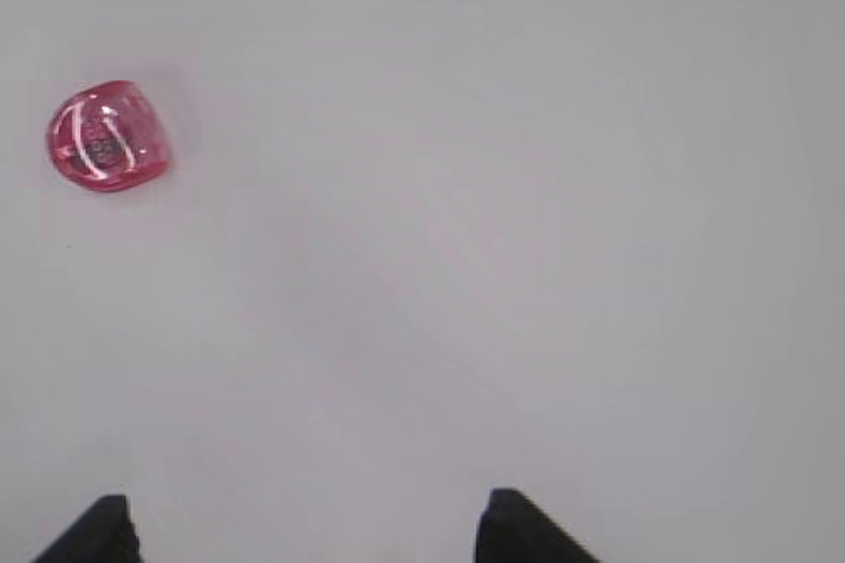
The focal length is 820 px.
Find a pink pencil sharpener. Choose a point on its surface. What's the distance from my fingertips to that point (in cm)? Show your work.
Where the fingertips would meet: pixel (303, 515), depth ≈ 12.1 cm
Pink pencil sharpener: pixel (109, 144), depth ≈ 30.4 cm
Ahead = object depth - fingertip depth = 30.4 - 12.1 = 18.3 cm
Right of the fingertips ≈ -7.3 cm
Down from the fingertips ≈ -9.8 cm
Straight-line distance = √(ahead² + right² + down²) = √(18.3² + (-7.3)² + (-9.8)²) = 22.0 cm
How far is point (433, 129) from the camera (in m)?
0.325
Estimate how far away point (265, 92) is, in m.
0.321
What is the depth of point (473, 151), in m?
0.326
